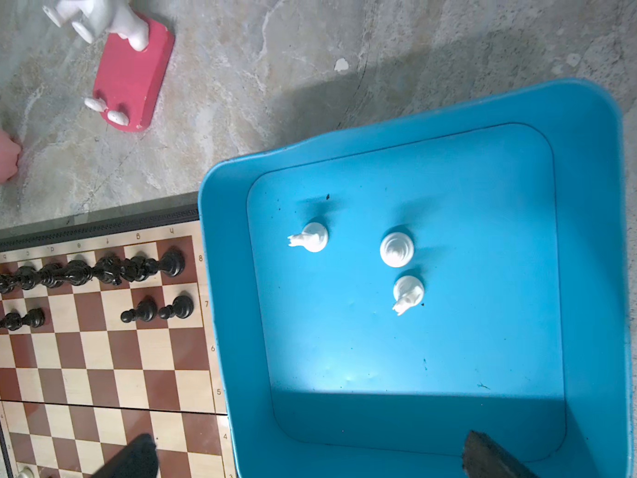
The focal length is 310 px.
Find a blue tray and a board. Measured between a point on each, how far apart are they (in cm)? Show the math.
Blue tray: at (359, 391), depth: about 21.1 cm
Board: at (92, 379), depth: about 26.6 cm
Offset across the image: about 22.0 cm
Depth offset = 26.6 - 21.1 = 5.5 cm
Distance = sqrt(offset across the image^2 + depth offset^2) = sqrt(22.0^2 + 5.5^2) = 22.7 cm
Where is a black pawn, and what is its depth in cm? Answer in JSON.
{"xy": [144, 312], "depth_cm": 23.0}
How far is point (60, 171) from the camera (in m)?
0.271
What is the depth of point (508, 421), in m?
0.185
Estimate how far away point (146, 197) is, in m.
0.247
